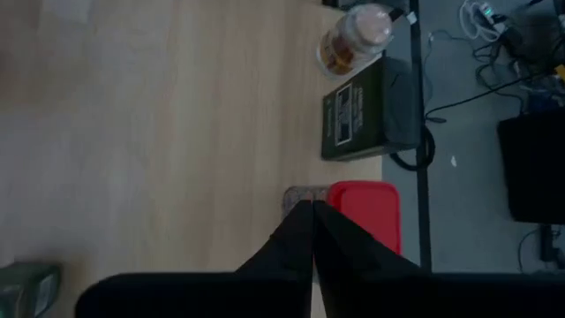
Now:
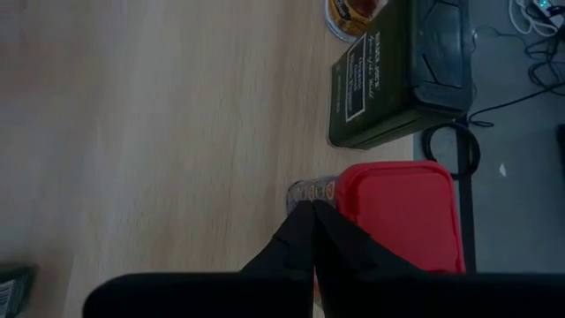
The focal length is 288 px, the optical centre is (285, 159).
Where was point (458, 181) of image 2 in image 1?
[416, 172]
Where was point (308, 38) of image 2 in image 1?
[304, 76]
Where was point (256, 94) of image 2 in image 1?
[267, 121]
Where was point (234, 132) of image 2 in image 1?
[251, 152]
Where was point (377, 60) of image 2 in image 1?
[360, 107]
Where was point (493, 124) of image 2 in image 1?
[445, 120]
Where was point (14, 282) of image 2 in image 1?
[51, 276]
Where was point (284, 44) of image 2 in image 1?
[286, 81]
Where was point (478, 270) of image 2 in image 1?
[433, 251]
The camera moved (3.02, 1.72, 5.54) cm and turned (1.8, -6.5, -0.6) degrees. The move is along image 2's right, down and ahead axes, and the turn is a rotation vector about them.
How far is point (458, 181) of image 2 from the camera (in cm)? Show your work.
Match in image 1: (416, 172)
Lens distortion: small
Corrected for the turn = (416, 172) rotated by (-1.8, 6.5, 0.6) degrees = (458, 184)
Shift in y = 184 - 181 = 3 px, too small to triangulate
Estimated depth: about 130.0 cm
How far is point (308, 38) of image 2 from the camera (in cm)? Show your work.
Match in image 1: (304, 76)
Lens distortion: small
Corrected for the turn = (304, 76) rotated by (-1.8, 6.5, 0.6) degrees = (338, 85)
Shift in y = 85 - 38 = 47 px
Pixels from centre = 85 - 159 = -74 px
Depth = (focal length * move down - pixels from centre * move ahead) / shift = (288 * 1.72 - (-74) * 5.54) / 47 = (495.36 - (-409.96)) / 47 = 905.32 / 47 = 19.3 cm
